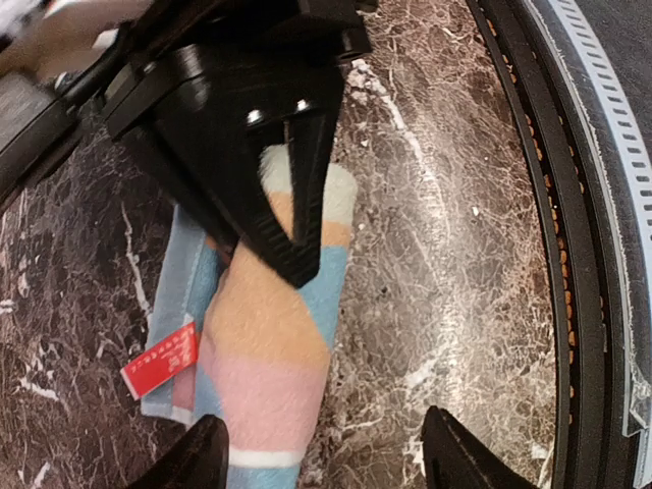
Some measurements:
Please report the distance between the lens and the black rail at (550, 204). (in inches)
6.9 in
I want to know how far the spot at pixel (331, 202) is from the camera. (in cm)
13.5 cm
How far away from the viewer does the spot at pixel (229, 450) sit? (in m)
0.099 m
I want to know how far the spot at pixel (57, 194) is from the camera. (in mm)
188 mm
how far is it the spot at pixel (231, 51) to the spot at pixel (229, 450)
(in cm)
12.0 cm
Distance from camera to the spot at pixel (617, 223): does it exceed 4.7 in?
yep
